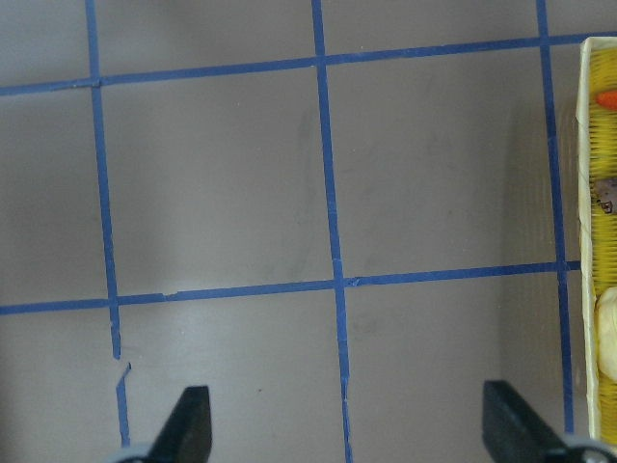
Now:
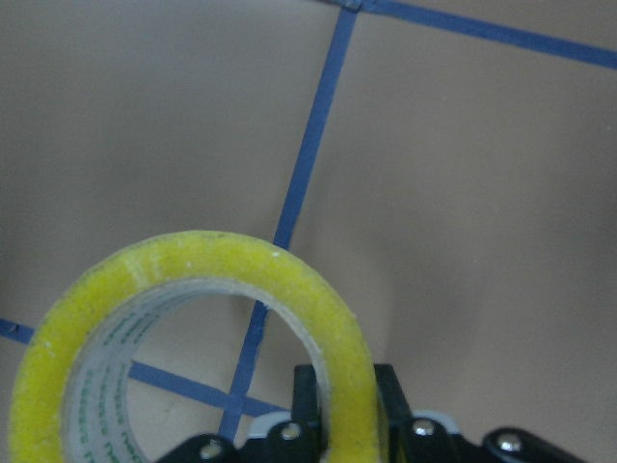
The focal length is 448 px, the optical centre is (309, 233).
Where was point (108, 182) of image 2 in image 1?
[9, 218]
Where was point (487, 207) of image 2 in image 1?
[198, 162]
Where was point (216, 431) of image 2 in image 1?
[111, 318]
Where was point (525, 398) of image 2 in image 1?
[246, 245]
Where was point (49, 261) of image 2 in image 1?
out of view
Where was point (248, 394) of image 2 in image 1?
[118, 294]
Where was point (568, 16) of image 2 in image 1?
[204, 54]
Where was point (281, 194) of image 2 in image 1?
[98, 192]
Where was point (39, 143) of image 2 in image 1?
out of view
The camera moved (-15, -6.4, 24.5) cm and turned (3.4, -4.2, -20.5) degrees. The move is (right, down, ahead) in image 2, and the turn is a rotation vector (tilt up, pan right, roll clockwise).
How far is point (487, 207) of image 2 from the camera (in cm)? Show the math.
Same point in image 1: (198, 162)
Lens distortion: small
With the camera's turn undone = (198, 162) rotated by (-3.4, 4.2, 20.5) degrees = (259, 161)
Shift in x = 259 − 487 = -228 px
Pixels from centre = 259 − 309 = -50 px
Depth = (focal length × move right − pixels from centre × move ahead) / shift = (448 × (-15) − (-50) × 24.5) / (-228) = (-6720 − (-1225)) / (-228) = -5495 / (-228) = 24.1 cm
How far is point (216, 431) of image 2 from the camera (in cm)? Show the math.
Same point in image 1: (111, 318)
Lens distortion: small
With the camera's turn undone = (111, 318) rotated by (-3.4, 4.2, 20.5) degrees = (126, 274)
Shift in y = 274 − 431 = -157 px
Pixels from centre = 274 − 233 = 41 px
Depth = (focal length × move down − pixels from centre × move ahead) / shift = (448 × (-6.4) − 41 × 24.5) / (-157) = (-2867.2 − 1004.5) / (-157) = -3871.7 / (-157) = 24.7 cm
